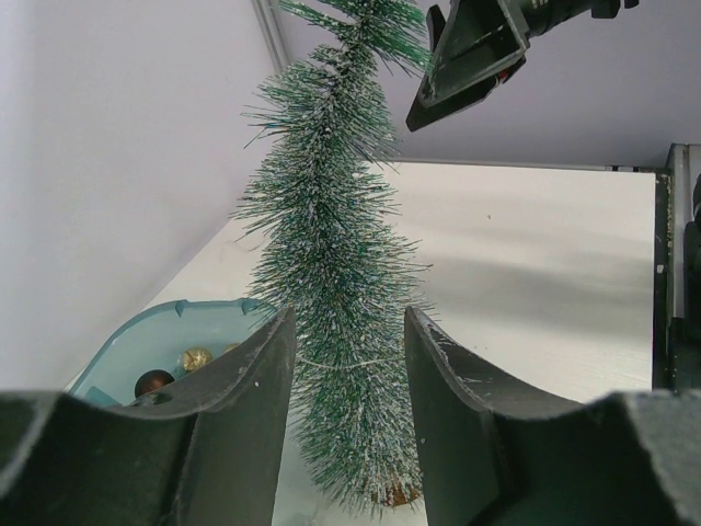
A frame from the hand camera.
How far away from the viewer does the spot at (x=194, y=294) sit? Tell me briefly.
=> 700 millimetres.
How much is the distance from the spot at (x=558, y=233) to the spot at (x=291, y=136)? Tell me briefly.
=> I get 501 millimetres.
Which is the far one, the spot at (x=291, y=136) or the spot at (x=136, y=310)? Tell me briefly.
=> The spot at (x=136, y=310) is the more distant one.
